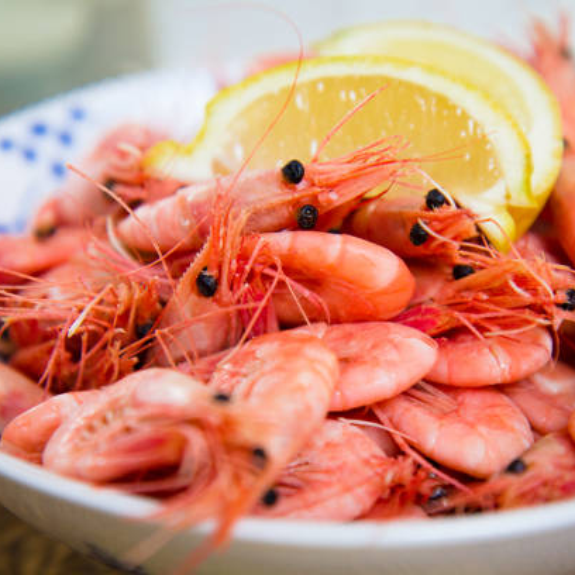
I need the length of the yellow lemon wedge at <398, 107>.
0.061 m.
